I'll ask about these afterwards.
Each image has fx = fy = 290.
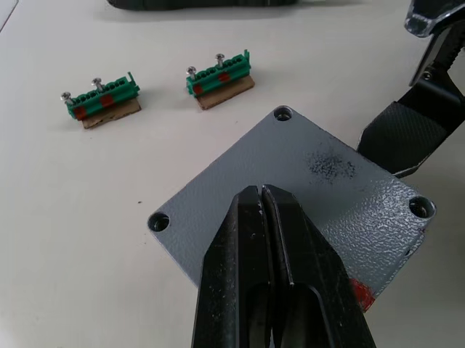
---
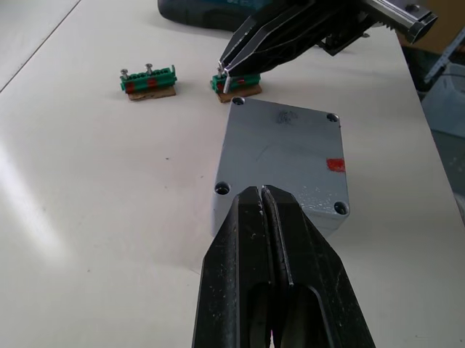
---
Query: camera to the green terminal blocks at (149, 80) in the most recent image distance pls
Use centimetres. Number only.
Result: 25.0
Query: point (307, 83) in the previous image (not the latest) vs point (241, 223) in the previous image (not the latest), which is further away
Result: point (307, 83) in the previous image (not the latest)
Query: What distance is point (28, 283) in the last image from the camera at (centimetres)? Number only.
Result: 16.8
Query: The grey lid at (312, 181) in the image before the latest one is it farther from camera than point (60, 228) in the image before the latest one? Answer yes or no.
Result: no
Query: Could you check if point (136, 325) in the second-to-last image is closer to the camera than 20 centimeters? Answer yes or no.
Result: yes
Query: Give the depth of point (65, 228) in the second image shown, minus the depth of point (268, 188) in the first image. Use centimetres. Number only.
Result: 8.7
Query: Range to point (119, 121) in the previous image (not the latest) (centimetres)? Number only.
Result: 19.8
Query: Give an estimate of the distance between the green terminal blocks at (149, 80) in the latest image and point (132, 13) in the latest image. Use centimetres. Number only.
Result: 13.8
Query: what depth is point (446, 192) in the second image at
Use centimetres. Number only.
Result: 23.3
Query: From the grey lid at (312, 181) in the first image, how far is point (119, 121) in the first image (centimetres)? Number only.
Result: 14.5
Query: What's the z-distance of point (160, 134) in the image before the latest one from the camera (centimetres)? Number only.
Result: 19.2
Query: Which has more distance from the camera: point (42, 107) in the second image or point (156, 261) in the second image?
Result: point (42, 107) in the second image
